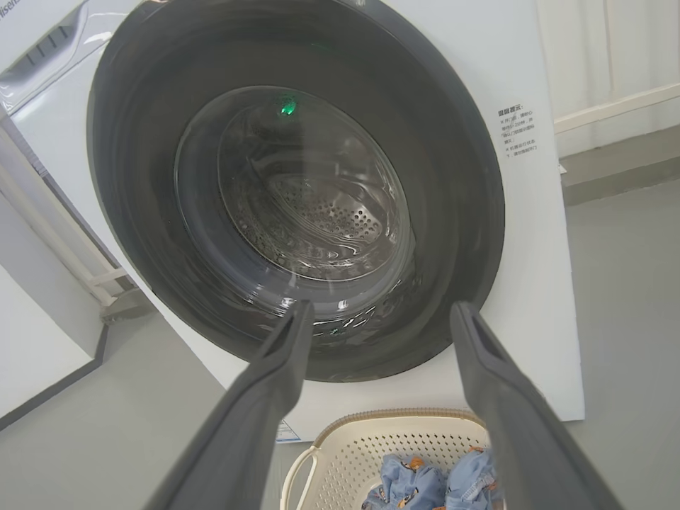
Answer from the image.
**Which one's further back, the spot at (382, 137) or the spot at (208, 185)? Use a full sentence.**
Out of the spot at (382, 137) and the spot at (208, 185), the one further from the camera is the spot at (208, 185).

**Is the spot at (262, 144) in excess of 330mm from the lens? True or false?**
true

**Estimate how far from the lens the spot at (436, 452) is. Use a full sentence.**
The distance between the lens and the spot at (436, 452) is 516mm.

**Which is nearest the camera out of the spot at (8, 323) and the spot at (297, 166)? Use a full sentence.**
Comparing how far the spot at (8, 323) and the spot at (297, 166) are from the camera, the nearer is the spot at (297, 166).

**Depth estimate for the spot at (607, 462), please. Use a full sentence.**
Measured from the camera, the spot at (607, 462) is 437mm away.

